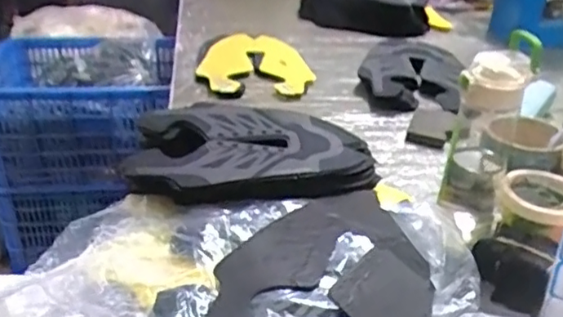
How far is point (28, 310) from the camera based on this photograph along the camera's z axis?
52.5cm

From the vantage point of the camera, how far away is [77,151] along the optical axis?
1548 mm

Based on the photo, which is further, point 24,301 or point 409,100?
point 409,100

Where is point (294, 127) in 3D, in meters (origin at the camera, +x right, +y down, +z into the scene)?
(0.017, -0.043, 0.819)

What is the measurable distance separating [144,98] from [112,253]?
84.0 cm

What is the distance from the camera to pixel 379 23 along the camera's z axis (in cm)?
139.0

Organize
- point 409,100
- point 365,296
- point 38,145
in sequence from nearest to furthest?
point 365,296 < point 409,100 < point 38,145

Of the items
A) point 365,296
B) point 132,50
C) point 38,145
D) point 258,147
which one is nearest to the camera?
point 365,296

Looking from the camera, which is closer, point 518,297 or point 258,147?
point 518,297

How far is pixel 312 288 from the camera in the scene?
59.7 cm

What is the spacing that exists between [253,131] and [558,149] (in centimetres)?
38.5

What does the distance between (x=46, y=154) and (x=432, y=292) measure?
3.888 ft

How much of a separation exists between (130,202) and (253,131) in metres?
0.19

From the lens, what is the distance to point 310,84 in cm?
113.3

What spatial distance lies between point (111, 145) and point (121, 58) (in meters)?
0.36

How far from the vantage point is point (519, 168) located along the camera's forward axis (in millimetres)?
721

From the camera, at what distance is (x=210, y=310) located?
0.58 m

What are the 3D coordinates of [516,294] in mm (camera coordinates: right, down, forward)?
(244, 141, 623)

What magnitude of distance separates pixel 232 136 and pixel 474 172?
12.41 inches

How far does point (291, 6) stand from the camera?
1726 millimetres

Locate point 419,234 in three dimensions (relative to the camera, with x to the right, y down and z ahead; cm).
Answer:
(15.1, 8.3, 65.4)

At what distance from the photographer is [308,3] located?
1.42 metres

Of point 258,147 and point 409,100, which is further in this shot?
point 409,100
